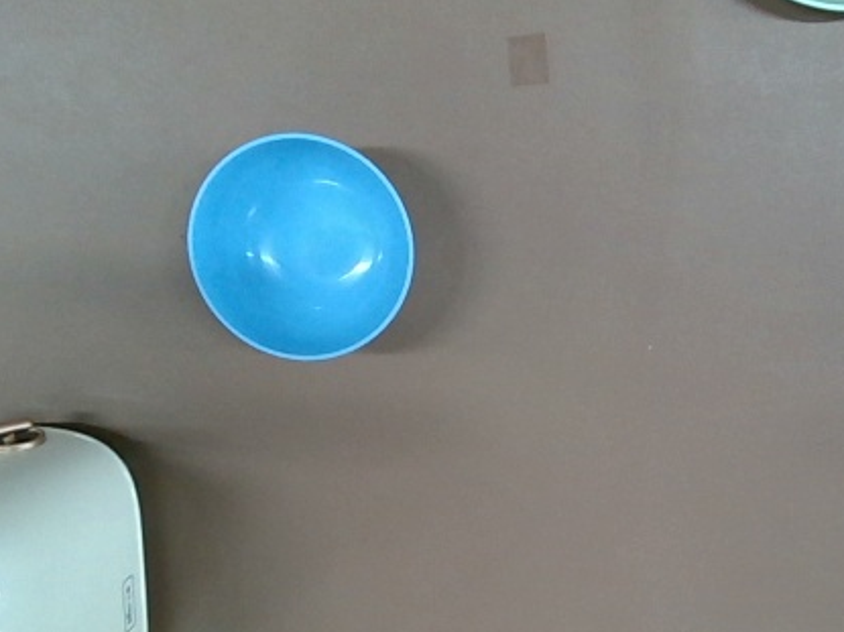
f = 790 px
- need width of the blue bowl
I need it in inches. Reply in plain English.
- Edge to edge, the blue bowl spans 5.3 inches.
